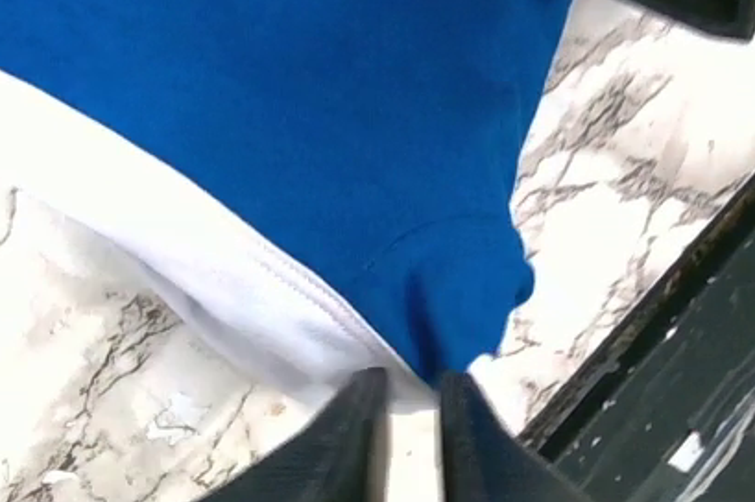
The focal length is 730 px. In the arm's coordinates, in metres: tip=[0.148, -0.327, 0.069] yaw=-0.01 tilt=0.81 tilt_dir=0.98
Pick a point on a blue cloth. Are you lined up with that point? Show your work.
Blue cloth: pixel (263, 11)
Going straight down, the gripper lands at: (372, 361)
Offset right in the picture ~ -0.015 m
Offset up in the picture ~ 0.077 m
Picture right, in the arm's axes = (cos(yaw), sin(yaw)) = (cos(-0.01), sin(-0.01)) = (1.000, -0.010)
Picture up, in the arm's axes = (-sin(yaw), cos(yaw)) = (0.010, 1.000)
Move = offset right * picture right + offset up * picture up = -0.015 * (1.000, -0.010) + 0.077 * (0.010, 1.000) = (-0.014, 0.077) m
Target = tip + move = (0.148, -0.327) + (-0.014, 0.077) = (0.134, -0.250) m
Distance to move = sqrt((-0.014)**2 + 0.077**2) = 0.078 m
Lined up (within 0.02 m)? 0.078 >= 0.02, so no
